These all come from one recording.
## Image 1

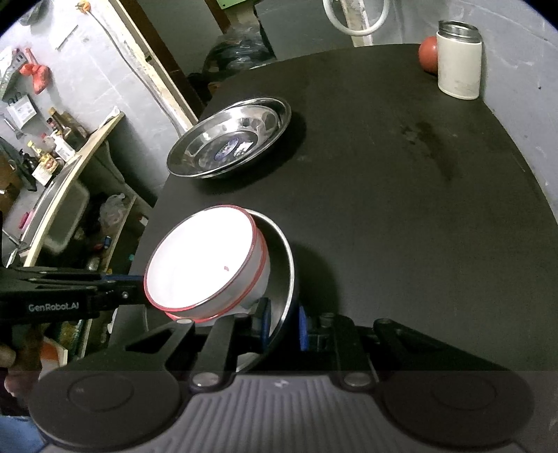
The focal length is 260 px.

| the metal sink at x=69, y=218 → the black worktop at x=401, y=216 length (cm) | 110 |
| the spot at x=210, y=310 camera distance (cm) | 13 |
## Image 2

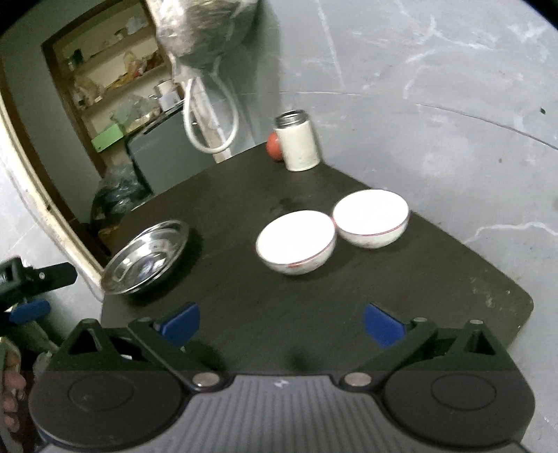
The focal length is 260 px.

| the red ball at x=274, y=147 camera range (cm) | 51 |
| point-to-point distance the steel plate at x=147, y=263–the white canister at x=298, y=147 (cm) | 33 |
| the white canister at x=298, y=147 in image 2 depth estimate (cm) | 45 |
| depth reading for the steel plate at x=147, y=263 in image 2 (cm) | 38 |
